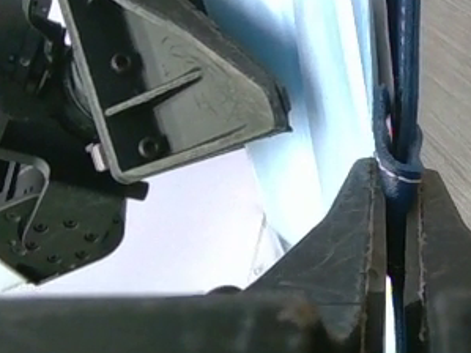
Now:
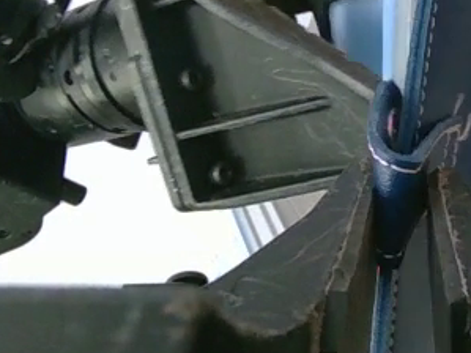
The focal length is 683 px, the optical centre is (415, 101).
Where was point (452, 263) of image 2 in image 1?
on the gripper
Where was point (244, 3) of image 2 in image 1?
moved
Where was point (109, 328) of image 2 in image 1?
on the gripper
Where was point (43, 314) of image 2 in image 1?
on the gripper
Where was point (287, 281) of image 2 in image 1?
on the gripper
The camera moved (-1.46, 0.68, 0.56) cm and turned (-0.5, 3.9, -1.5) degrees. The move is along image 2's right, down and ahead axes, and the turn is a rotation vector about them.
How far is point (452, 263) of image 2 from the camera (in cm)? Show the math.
Match in image 1: it moves with the camera, so can't triangulate
Depth by eye: about 9.0 cm
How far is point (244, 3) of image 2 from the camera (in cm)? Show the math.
Match in image 1: it moved, so can't triangulate
Depth by eye: about 19.0 cm
